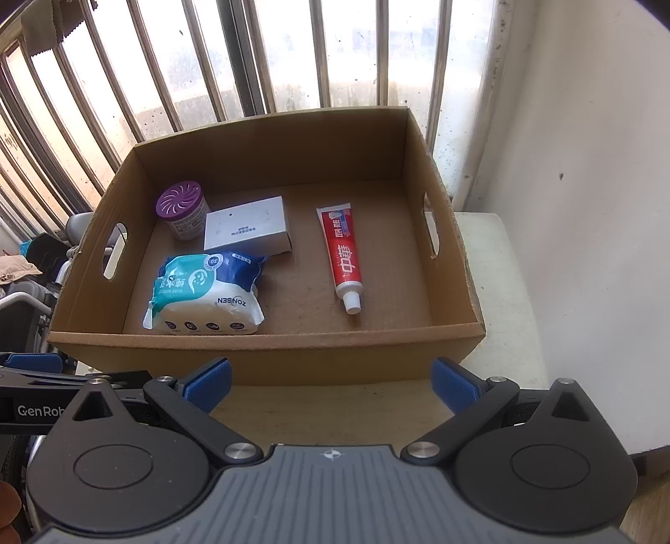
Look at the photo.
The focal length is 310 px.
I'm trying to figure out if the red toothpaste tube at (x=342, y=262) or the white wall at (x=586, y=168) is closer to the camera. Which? red toothpaste tube
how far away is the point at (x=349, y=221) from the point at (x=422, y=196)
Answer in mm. 89
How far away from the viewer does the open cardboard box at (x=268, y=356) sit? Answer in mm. 205
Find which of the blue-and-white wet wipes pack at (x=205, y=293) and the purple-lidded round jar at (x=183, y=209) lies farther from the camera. purple-lidded round jar
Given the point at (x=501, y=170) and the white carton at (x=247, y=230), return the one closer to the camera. white carton at (x=247, y=230)
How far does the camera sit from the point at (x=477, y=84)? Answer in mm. 513
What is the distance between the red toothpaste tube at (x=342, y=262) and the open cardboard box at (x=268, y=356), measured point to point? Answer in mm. 141
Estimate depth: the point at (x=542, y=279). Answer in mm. 579
